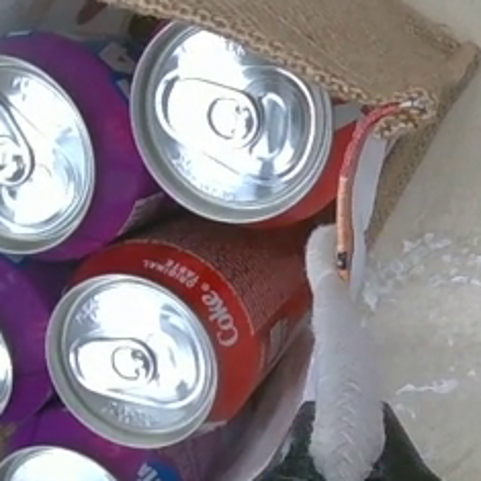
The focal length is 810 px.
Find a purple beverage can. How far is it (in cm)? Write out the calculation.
Pixel: (33, 164)
Edges: (18, 32), (57, 258)
Apparent size = √((57 - 18)² + (258 - 32)²) = 229 px
True size ≈ 6.1 cm
Distance = focal length × true size / apparent size = 810 × 6.1 / 229 = 21.6 cm
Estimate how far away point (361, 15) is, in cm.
22.6
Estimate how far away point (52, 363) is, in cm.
23.7
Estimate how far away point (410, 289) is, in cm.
33.4
